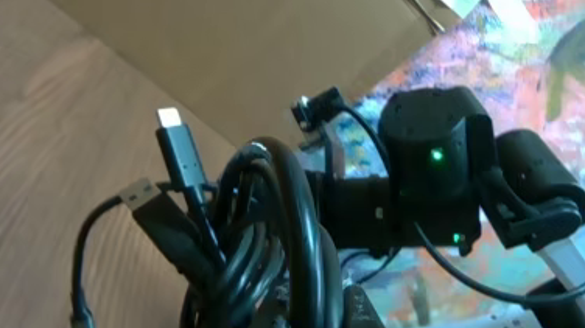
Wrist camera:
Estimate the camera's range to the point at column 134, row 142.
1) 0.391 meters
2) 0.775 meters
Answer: 2
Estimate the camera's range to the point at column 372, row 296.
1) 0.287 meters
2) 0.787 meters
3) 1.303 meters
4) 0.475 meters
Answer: 3
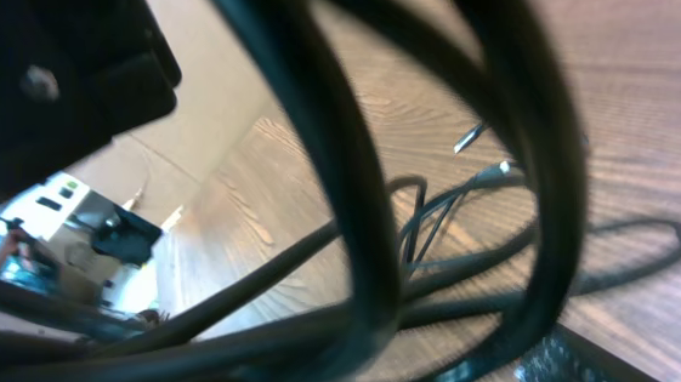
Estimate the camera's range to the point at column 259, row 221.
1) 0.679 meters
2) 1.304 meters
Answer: 1
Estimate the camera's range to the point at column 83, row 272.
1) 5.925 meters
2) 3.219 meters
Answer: 2
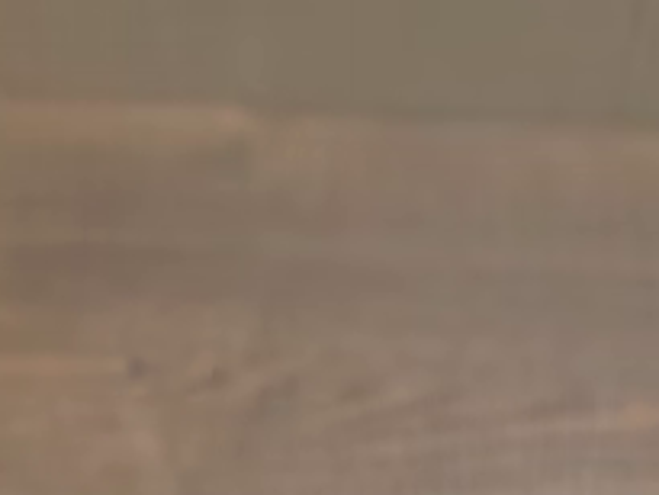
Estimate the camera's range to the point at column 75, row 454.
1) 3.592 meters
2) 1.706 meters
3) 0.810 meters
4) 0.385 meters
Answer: 4
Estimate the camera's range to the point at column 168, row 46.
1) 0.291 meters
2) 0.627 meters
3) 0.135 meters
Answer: 2
